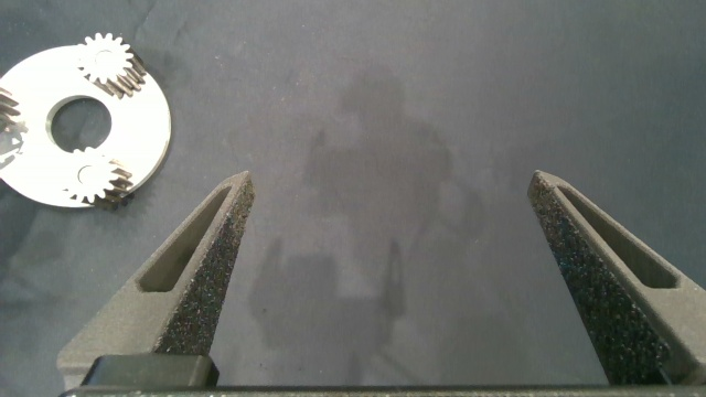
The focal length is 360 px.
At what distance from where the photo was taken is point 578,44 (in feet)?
1.258

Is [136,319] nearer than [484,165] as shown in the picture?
Yes

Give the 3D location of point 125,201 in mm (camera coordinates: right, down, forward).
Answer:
(-195, 2, 298)

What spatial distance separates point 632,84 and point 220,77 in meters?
0.429

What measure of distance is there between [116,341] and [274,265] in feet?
0.805

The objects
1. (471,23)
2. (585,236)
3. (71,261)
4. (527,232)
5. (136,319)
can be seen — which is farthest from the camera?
(471,23)

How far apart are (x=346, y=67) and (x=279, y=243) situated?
0.578 ft

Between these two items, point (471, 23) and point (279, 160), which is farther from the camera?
point (471, 23)

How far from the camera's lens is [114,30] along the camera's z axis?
315 mm

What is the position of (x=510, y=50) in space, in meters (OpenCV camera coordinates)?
(0.158, -0.155, 0.370)

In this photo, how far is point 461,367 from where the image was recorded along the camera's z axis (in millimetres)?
319

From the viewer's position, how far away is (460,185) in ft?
1.120

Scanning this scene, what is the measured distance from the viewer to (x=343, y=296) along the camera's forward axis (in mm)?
312

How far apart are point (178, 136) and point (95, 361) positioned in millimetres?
284

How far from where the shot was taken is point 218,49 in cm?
32.7

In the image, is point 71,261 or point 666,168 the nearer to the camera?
point 71,261

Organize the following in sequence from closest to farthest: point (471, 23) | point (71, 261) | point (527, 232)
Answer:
1. point (71, 261)
2. point (527, 232)
3. point (471, 23)

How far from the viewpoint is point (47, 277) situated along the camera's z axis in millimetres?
282

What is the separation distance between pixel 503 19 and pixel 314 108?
0.224 meters

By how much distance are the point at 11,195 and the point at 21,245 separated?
0.041m

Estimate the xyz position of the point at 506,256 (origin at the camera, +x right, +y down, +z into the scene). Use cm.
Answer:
(14.1, 5.4, 33.9)

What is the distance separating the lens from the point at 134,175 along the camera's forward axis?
295 millimetres

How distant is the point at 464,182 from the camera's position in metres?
0.342
